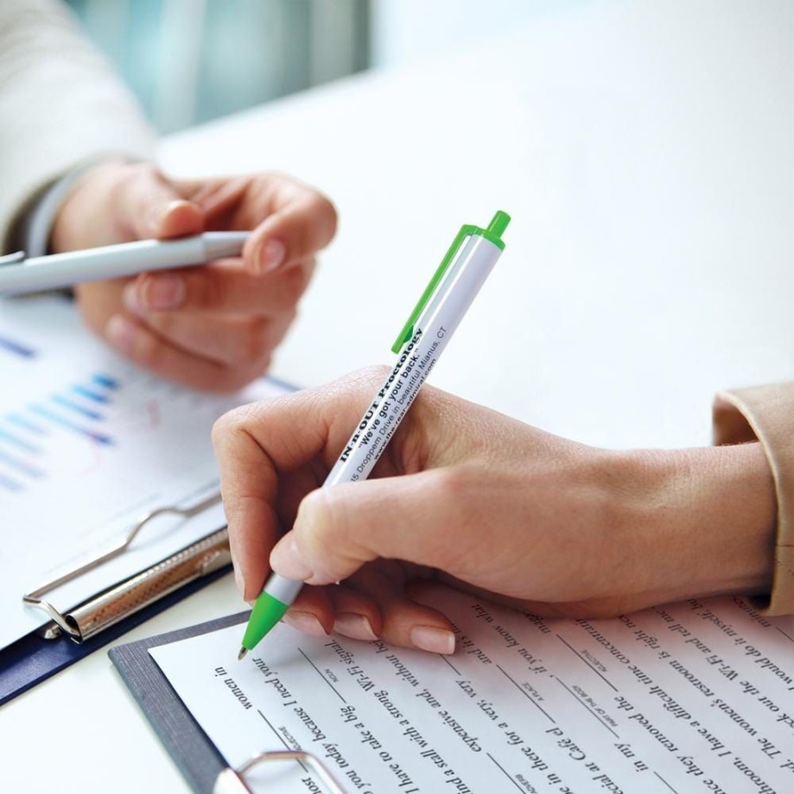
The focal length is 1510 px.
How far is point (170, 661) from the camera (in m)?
0.404
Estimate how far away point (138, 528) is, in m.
0.455
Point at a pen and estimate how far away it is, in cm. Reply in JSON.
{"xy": [400, 384], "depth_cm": 40.4}
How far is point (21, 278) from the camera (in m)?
0.508
